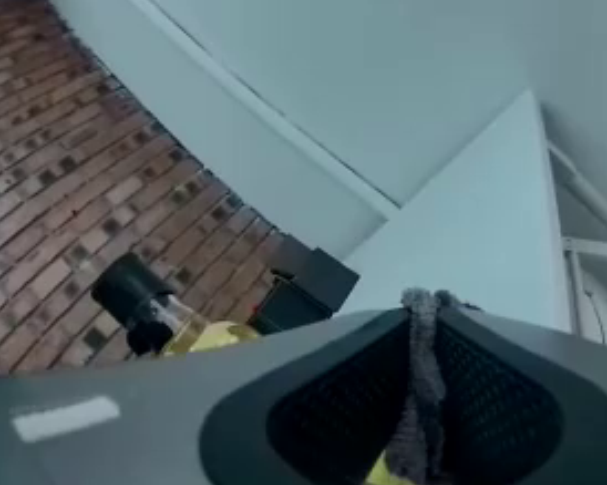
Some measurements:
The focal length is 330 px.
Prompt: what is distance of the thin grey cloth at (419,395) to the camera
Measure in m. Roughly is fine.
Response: 0.11 m

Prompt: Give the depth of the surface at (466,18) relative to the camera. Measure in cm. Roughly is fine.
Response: 39 cm

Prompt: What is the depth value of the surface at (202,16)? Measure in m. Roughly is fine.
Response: 0.70 m

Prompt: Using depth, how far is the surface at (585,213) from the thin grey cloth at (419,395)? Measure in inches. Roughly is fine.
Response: 22 in

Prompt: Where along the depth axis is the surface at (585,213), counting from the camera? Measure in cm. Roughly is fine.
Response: 45 cm

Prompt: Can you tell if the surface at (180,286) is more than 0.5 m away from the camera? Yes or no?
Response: yes

